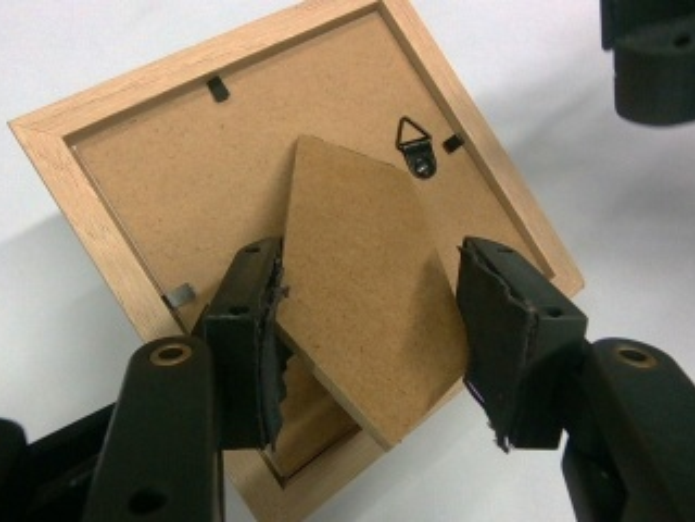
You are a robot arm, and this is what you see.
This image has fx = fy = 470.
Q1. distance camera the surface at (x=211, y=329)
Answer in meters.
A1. 0.069 m

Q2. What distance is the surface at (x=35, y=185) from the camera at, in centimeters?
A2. 17.8 cm

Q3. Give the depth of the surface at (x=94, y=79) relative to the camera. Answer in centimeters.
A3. 20.5 cm

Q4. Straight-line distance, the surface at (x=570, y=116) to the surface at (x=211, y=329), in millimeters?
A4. 212 mm

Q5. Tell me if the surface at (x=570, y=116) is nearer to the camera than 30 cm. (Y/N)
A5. Y

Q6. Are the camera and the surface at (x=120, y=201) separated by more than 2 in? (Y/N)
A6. Y

